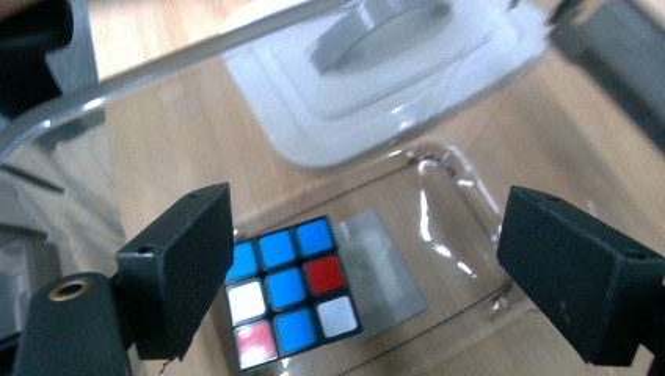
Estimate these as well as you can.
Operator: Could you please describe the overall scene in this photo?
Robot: A clear plastic container sits on a light wooden surface, with a puzzle cube showing blue, red and white squares inside it. Behind the container is a translucent lid with a handle, and two black gripper fingers reach in from the left and right edges.
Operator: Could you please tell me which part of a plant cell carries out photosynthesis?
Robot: The chloroplast
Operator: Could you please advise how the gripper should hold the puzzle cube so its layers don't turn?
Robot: Grip opposite sides squarely and gently.
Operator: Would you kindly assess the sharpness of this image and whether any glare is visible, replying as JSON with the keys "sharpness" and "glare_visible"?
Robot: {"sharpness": "somewhat blurry", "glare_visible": true}
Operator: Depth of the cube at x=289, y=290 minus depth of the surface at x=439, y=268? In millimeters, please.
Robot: -60
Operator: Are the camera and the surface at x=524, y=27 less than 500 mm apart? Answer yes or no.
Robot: yes
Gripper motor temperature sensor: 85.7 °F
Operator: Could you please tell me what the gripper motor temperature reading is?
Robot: 85.7 °F
